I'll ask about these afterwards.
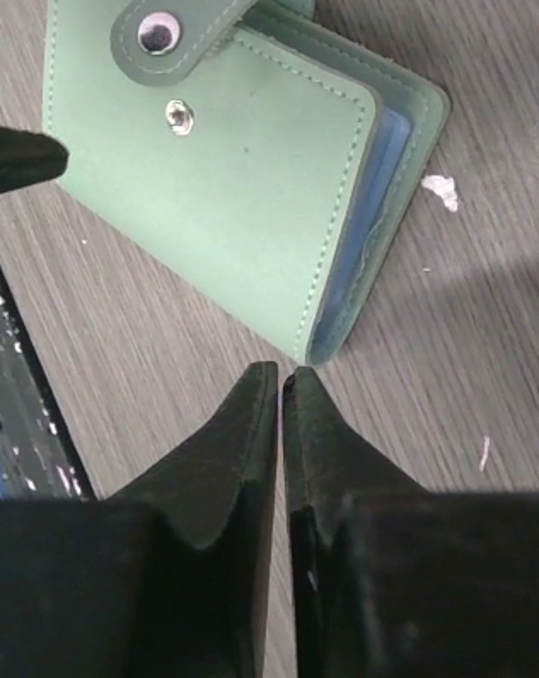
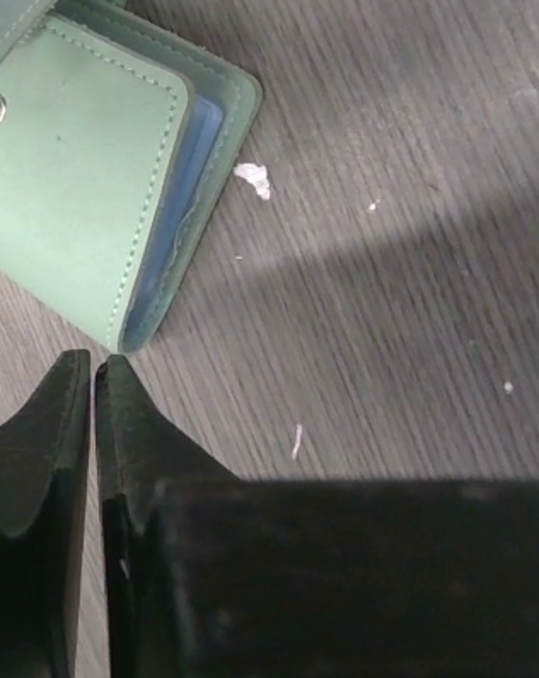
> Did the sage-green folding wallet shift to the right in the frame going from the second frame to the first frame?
yes
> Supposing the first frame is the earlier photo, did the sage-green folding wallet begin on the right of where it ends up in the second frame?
yes
